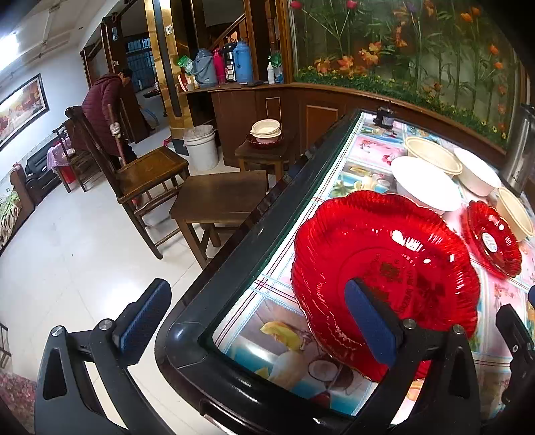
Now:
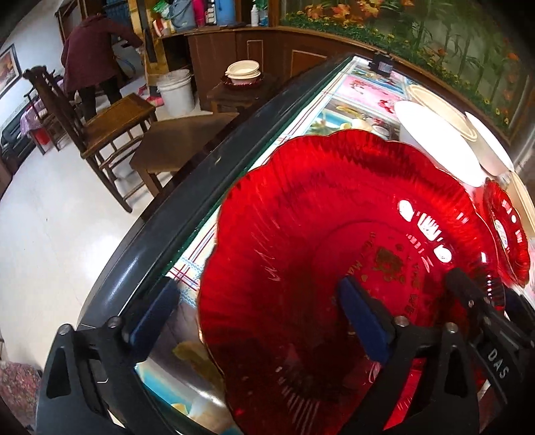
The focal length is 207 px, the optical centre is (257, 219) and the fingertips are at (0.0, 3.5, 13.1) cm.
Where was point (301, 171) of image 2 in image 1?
[331, 219]
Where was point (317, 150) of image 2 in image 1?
[340, 206]
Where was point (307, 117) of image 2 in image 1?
[330, 180]
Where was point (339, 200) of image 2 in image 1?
[355, 235]
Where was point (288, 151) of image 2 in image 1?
[324, 208]
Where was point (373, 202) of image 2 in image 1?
[378, 235]
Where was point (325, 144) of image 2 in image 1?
[345, 202]
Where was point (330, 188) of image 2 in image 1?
[349, 228]
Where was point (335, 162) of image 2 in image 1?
[352, 212]
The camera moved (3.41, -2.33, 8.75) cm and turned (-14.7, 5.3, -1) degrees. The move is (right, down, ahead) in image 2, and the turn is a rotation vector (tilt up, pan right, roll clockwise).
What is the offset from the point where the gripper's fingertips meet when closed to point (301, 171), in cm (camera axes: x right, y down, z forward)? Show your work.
In image 1: (331, 219)
Lens distortion: too large to triangulate
Estimated depth ≈ 15.3 cm
Right of the camera ≈ 3.4 cm
Down from the camera ≈ -3.7 cm
Offset = (right, down, depth) - fingertips = (3.4, -3.7, 15.3) - (0.0, 3.5, 13.1) = (3.4, -7.2, 2.2) cm
Would closing now pinch that exact spot? no
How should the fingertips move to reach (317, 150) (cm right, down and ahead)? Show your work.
In image 1: (340, 206)
Lens distortion: small
Corrected for the turn = (340, 206) rotated by (14.7, -5.3, 1) degrees = (323, 153)
Parallax in x = 323 - 317 = 6 px, too small to triangulate
Estimated depth ≈ 15.9 cm
Right of the camera ≈ 5.0 cm
Down from the camera ≈ -5.7 cm
Offset = (right, down, depth) - fingertips = (5.0, -5.7, 15.9) - (0.0, 3.5, 13.1) = (5.0, -9.2, 2.8) cm
Would closing now pinch that exact spot? no
